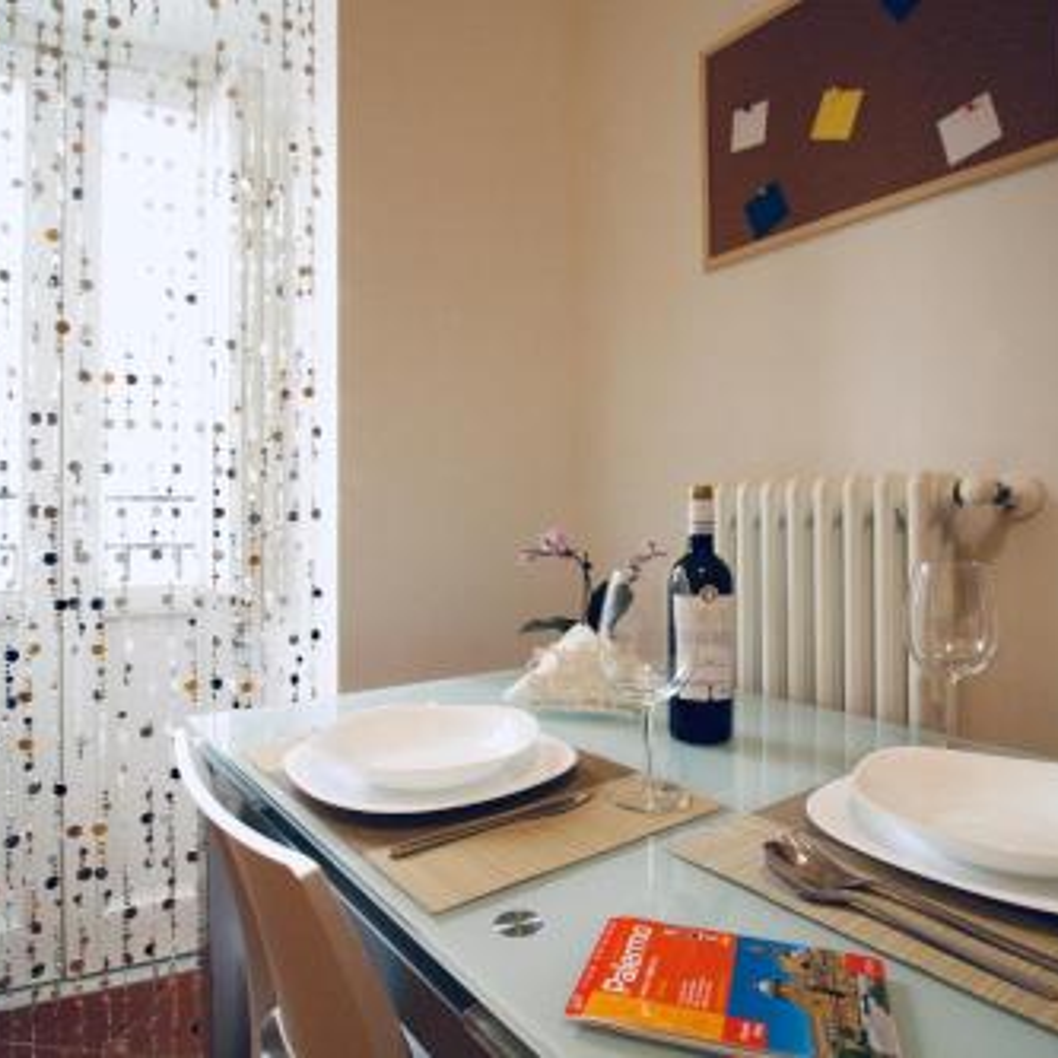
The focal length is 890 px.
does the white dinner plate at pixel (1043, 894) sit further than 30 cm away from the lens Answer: Yes.
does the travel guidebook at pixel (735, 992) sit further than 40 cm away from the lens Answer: Yes.
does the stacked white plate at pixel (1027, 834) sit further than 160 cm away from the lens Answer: No.
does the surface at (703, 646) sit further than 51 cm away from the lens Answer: Yes.
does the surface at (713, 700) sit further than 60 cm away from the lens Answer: Yes.
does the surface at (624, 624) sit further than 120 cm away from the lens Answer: No.
